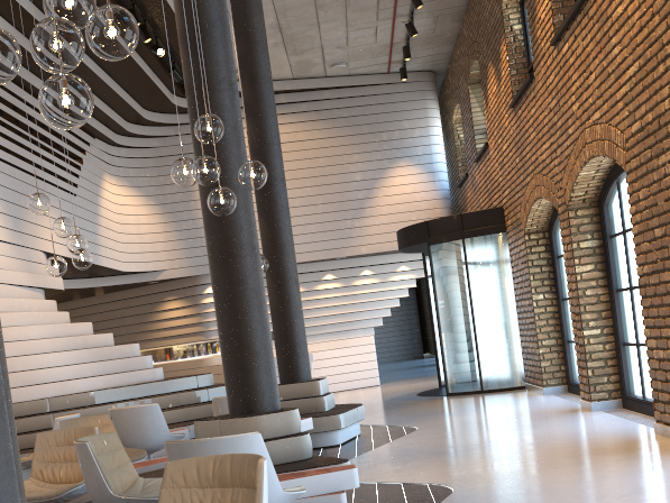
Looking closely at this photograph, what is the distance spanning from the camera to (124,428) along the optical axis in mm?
9529

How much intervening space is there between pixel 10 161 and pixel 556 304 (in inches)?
296

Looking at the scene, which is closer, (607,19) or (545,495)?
(545,495)

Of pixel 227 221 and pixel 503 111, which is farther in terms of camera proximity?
pixel 503 111

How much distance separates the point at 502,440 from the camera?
9260 millimetres

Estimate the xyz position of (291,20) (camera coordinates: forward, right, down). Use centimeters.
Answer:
(1605, -71, -356)

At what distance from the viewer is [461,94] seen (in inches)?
739

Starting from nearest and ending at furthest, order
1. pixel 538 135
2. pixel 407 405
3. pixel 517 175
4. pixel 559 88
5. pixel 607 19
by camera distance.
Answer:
1. pixel 607 19
2. pixel 559 88
3. pixel 538 135
4. pixel 517 175
5. pixel 407 405

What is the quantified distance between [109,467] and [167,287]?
13.8m

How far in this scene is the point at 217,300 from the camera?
6.98m

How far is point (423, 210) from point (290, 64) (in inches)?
157

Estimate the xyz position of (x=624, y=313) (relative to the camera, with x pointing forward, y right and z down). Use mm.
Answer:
(10595, 2999, 666)

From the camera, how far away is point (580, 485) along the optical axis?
6446mm

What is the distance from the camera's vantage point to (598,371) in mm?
10852

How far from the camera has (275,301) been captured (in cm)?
1134

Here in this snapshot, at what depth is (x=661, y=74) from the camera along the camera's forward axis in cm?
752

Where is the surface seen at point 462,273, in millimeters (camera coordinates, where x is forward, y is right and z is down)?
(15507, 1952, 354)

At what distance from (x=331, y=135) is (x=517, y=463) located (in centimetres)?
1284

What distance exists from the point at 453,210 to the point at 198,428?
16129 mm

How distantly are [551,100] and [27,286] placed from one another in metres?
6.78

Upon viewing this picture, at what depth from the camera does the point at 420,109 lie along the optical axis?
20.3 metres

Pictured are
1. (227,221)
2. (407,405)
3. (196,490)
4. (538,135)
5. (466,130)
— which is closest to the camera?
(196,490)

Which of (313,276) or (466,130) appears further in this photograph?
(313,276)
